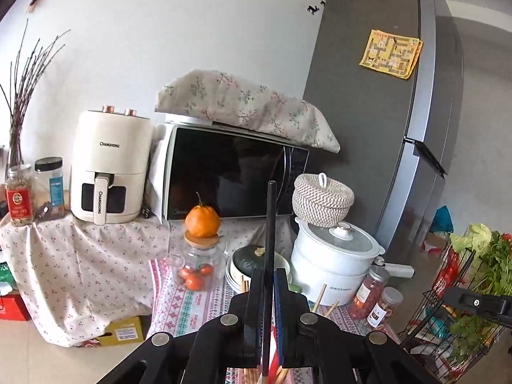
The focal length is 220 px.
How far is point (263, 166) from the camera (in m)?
0.668
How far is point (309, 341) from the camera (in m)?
0.072
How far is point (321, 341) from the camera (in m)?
0.066
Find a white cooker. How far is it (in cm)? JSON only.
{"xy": [337, 255], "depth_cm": 49.4}
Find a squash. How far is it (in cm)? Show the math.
Pixel: (202, 221)
Opposite edges: (189, 211), (220, 225)
Span in the image = √((220 − 189)² + (225 − 211)²) = 34 px
True span ≈ 7.7 cm
Distance from the camera = focal length × true span ÷ span in the image = 220 × 7.7 ÷ 34 = 49.8 cm
